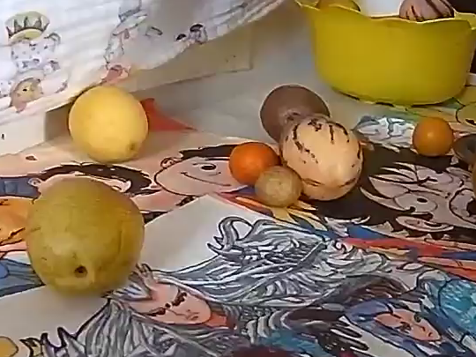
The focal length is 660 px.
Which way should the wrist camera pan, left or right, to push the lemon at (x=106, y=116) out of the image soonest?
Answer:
Right
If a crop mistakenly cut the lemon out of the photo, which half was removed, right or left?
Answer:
Left
